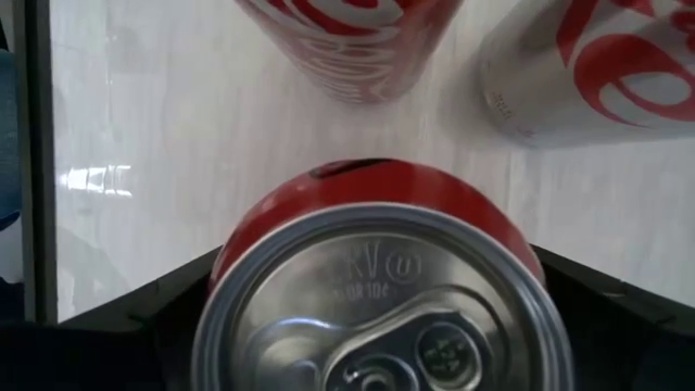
Suppose a calibration error shifted a marker from the red cola can @ (377, 292) to the silver cola can @ (588, 60). In which direction is the shift, left or right?
A. right
B. left
Answer:
A. right
Which arrow key, right or left, moves a cursor on this image from the silver cola can @ (588, 60) toward the red cola can @ (377, 292)?
A. left
B. right
Answer:
A. left
Scrolling through this picture from its upper end, which of the silver cola can @ (588, 60) or the red cola can @ (377, 292) do you come across first?
A. the silver cola can
B. the red cola can
Answer:
A. the silver cola can
